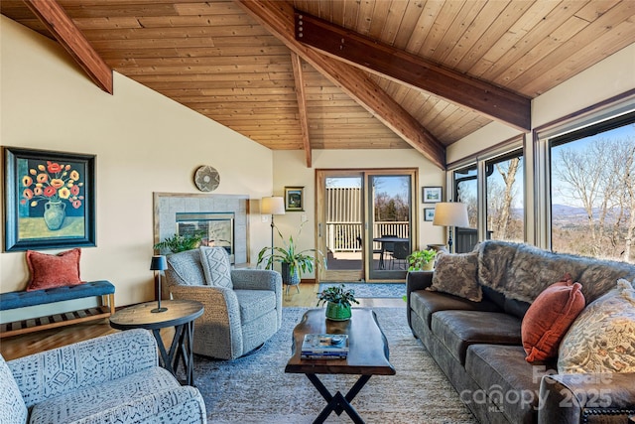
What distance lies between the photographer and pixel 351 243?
6.18 m

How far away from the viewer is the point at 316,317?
2424mm

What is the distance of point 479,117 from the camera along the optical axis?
3857 mm

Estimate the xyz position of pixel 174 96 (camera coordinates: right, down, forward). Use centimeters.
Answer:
(-203, -163, 443)

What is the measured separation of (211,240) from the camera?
4898mm

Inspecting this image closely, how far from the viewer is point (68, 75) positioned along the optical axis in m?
3.72

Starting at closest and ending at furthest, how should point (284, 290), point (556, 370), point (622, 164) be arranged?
point (556, 370)
point (622, 164)
point (284, 290)

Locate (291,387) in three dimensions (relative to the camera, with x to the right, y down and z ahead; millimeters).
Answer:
(-190, 1269, 2258)

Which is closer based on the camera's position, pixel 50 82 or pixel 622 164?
pixel 622 164

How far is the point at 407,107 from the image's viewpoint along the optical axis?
4.45 metres

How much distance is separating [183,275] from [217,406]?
1.13 meters

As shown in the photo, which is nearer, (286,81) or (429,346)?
(429,346)

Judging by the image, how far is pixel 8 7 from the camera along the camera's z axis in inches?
126

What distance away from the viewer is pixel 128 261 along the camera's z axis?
13.5 ft

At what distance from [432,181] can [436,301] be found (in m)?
3.23

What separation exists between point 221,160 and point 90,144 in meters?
1.70

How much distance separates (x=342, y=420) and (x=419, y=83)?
9.64ft

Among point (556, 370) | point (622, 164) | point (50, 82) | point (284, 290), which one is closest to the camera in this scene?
point (556, 370)

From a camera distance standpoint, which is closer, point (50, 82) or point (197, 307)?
point (197, 307)

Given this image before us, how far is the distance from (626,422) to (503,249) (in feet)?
6.03

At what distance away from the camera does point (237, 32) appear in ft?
11.1

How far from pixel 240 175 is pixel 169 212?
50.6 inches

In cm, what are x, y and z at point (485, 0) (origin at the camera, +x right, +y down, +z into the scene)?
(116, -145, 215)
